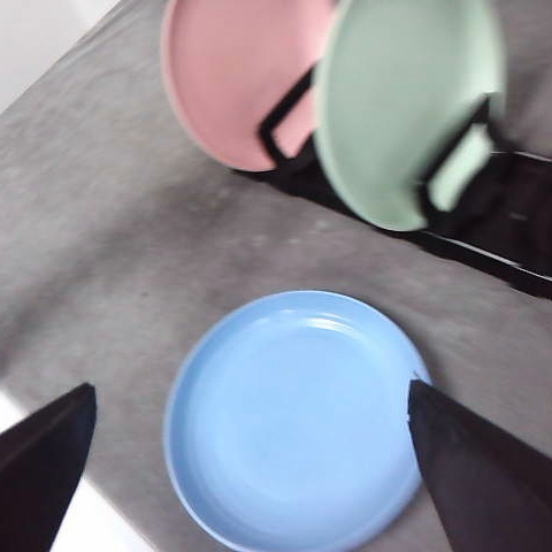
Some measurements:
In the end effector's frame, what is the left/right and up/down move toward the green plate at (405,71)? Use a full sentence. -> To line the gripper up with the green plate at (405,71) in its own frame, it should move 11.9 cm to the right and 7.3 cm up.
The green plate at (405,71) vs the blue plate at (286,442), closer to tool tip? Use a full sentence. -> Checking the green plate at (405,71) against the blue plate at (286,442), the one nearer my gripper is the blue plate.
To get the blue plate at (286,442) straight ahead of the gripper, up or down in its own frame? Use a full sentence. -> For pointing at the blue plate at (286,442), the required vertical shift in gripper coordinates is down.
